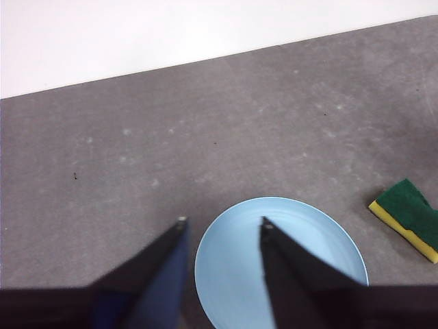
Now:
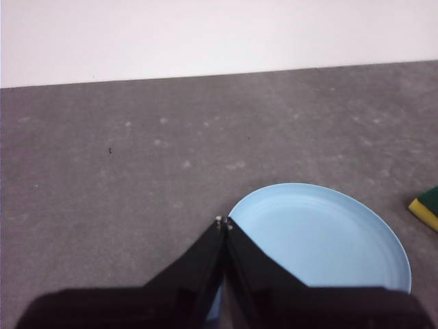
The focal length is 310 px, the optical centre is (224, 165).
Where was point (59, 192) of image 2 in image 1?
[31, 234]
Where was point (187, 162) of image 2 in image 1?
[155, 180]
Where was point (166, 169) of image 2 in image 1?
[135, 192]
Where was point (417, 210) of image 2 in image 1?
[376, 209]
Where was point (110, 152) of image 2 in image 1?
[75, 178]
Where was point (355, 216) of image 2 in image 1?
[319, 225]
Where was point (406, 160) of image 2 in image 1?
[367, 151]
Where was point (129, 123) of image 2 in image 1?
[90, 139]
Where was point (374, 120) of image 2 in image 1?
[337, 107]
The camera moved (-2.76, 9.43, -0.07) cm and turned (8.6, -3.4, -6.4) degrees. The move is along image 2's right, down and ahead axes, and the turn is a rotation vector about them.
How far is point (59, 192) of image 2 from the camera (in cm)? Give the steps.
In image 1: (31, 234)
Lens distortion: small
Without the rotation = (31, 234) rotated by (-8.6, 3.4, 6.4) degrees = (40, 260)
Disparity in y = 260 - 192 = 68 px
Pixels from centre = 260 - 165 = 95 px
Depth = (focal length * move down - pixels from centre * move ahead) / disparity = (310 * 9.43 - 95 * (-0.07)) / 68 = (2923.3 - (-6.65)) / 68 = 2929.95 / 68 = 43.1 cm
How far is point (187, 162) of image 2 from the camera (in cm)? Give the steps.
In image 1: (155, 180)
Lens distortion: small
Without the rotation = (155, 180) rotated by (-8.6, 3.4, 6.4) degrees = (169, 220)
Disparity in y = 220 - 162 = 58 px
Pixels from centre = 220 - 165 = 55 px
Depth = (focal length * move down - pixels from centre * move ahead) / disparity = (310 * 9.43 - 55 * (-0.07)) / 58 = (2923.3 - (-3.85)) / 58 = 2927.15 / 58 = 50.5 cm
